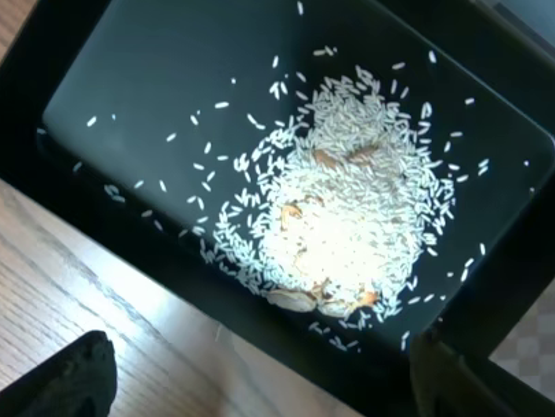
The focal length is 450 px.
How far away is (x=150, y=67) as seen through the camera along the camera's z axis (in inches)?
9.16

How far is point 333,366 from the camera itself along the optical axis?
254mm

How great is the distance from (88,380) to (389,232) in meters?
0.20

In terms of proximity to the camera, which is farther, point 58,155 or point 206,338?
point 206,338

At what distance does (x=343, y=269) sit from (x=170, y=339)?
0.11 metres

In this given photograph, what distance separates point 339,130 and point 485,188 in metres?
0.09

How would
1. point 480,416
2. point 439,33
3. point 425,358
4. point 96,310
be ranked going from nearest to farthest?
point 480,416
point 425,358
point 439,33
point 96,310

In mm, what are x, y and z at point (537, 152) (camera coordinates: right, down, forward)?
(143, -31, 248)

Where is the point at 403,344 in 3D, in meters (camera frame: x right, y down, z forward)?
(0.074, 0.080, 0.267)

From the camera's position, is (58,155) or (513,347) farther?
(513,347)

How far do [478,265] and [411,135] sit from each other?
85 millimetres

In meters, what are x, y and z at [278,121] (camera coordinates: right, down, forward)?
(0.001, -0.047, 0.240)

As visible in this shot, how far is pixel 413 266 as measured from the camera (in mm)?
257

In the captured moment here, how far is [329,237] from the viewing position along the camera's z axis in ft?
0.81

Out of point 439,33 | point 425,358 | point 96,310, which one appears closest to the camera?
point 425,358

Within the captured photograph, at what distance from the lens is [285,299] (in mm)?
256

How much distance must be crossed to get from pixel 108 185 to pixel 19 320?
9.9cm

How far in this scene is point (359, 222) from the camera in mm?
245

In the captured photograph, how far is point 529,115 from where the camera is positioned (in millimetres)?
244

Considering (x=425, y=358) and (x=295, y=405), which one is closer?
(x=425, y=358)

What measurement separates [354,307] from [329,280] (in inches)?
0.90

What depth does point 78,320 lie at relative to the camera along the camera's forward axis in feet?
0.85

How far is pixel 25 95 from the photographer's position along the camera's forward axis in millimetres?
215
